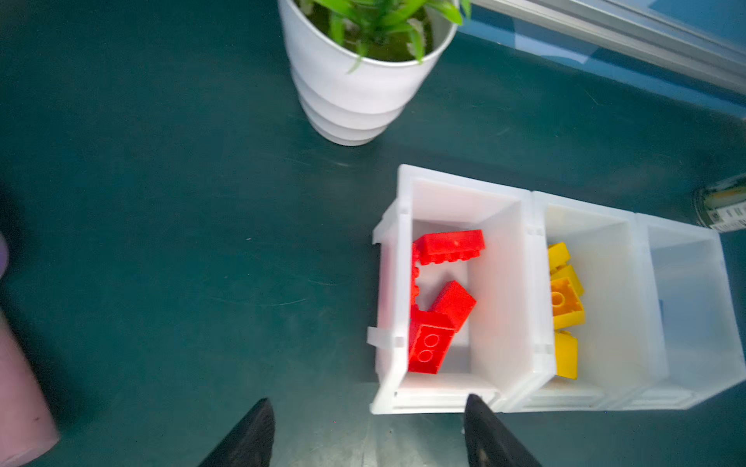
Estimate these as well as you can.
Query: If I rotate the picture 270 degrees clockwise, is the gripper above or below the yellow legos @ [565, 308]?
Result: below
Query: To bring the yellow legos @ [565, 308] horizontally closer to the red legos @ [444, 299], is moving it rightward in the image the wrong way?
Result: yes
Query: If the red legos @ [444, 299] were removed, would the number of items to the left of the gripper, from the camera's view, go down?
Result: no
